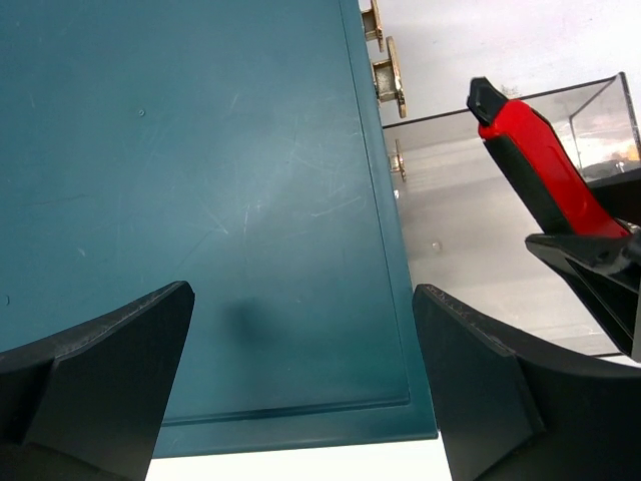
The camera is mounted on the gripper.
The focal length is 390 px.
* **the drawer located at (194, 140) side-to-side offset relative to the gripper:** 5.3 centimeters to the left
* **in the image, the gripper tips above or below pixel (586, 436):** above
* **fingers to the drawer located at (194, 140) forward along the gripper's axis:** 7.5 centimeters
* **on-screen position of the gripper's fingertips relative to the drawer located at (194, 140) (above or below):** below
